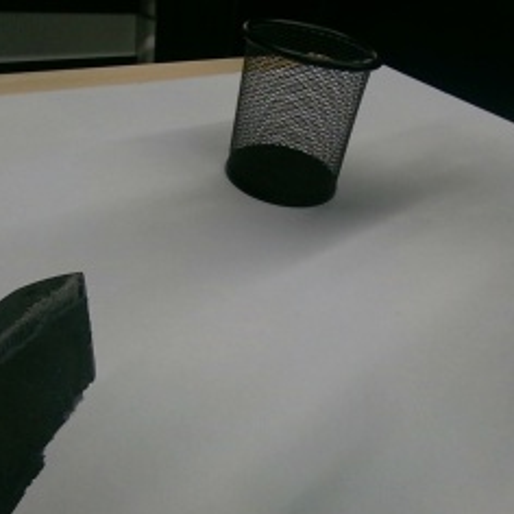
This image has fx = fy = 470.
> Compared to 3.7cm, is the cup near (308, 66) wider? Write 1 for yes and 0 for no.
1
